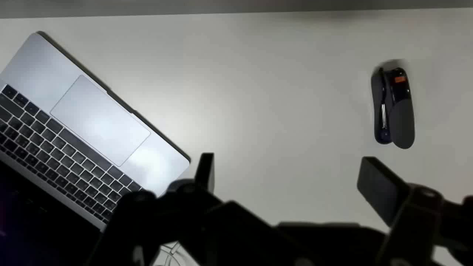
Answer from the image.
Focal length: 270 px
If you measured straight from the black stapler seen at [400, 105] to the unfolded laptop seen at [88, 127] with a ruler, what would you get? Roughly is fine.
Estimated: 49 cm.
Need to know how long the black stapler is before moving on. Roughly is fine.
14 cm or so.
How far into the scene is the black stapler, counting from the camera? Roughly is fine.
41 cm from the camera.
